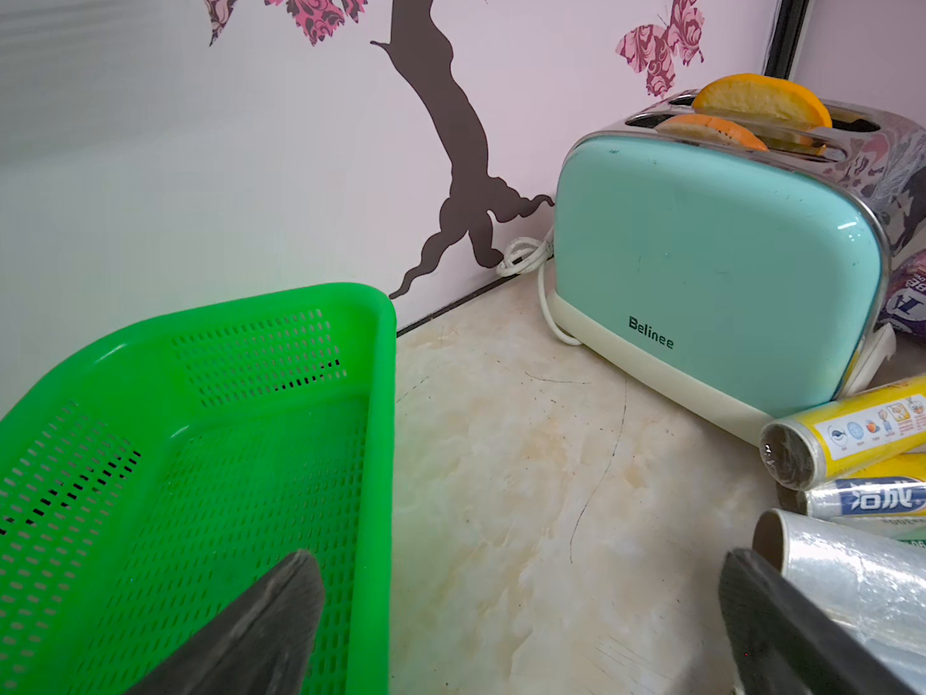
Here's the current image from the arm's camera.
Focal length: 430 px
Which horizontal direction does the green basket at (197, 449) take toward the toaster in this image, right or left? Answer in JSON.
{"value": "right"}

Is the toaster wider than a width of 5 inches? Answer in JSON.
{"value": true}

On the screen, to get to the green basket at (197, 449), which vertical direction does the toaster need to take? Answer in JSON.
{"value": "down"}

